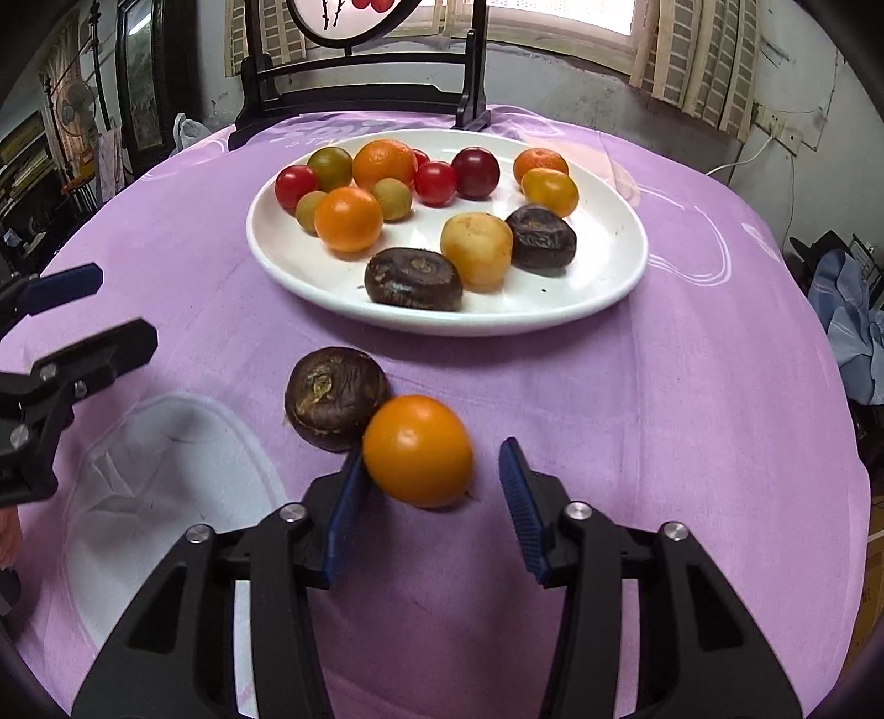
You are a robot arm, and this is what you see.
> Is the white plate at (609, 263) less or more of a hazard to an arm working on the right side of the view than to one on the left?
More.
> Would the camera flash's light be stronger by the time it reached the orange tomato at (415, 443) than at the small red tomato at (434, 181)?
Yes.
